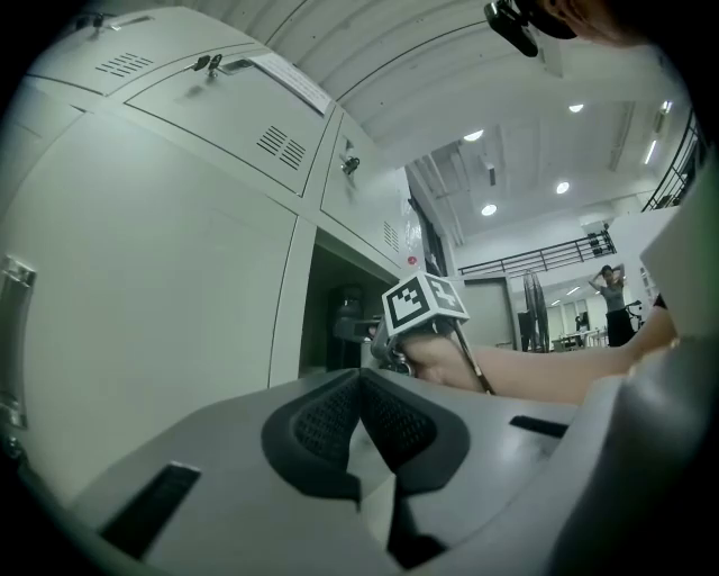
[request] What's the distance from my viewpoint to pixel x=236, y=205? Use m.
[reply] 0.135 meters
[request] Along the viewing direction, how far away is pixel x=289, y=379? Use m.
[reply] 0.148 meters
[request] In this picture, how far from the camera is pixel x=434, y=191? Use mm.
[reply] 4470 millimeters
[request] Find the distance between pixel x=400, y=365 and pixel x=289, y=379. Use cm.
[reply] 13.5 centimeters
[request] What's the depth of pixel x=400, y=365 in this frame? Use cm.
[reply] 20.6 centimeters
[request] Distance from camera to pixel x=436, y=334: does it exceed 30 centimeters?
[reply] no
